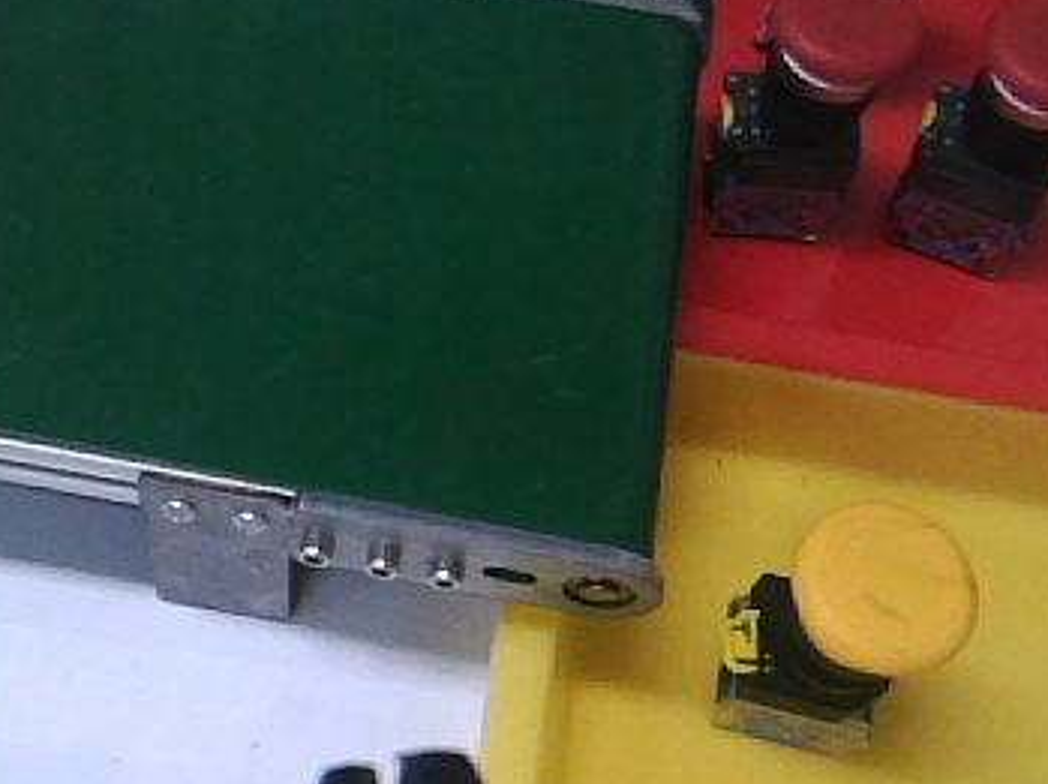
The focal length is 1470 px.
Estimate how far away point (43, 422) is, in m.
0.312
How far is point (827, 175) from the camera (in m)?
0.402
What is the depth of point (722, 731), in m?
0.364
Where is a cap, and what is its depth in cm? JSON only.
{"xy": [884, 584], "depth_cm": 30.2}
